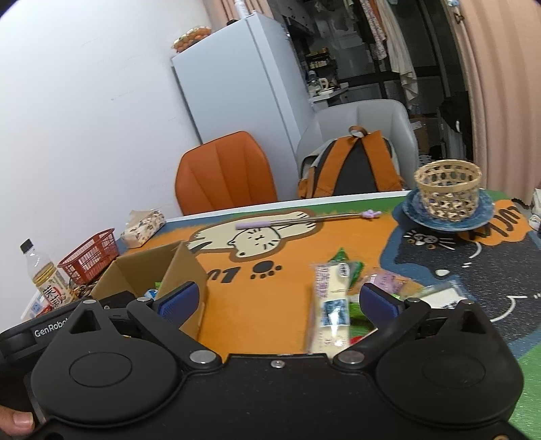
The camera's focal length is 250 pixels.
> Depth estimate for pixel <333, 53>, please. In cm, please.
257.5 centimetres
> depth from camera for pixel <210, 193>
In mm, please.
1182 millimetres
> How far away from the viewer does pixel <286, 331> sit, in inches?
11.1 inches
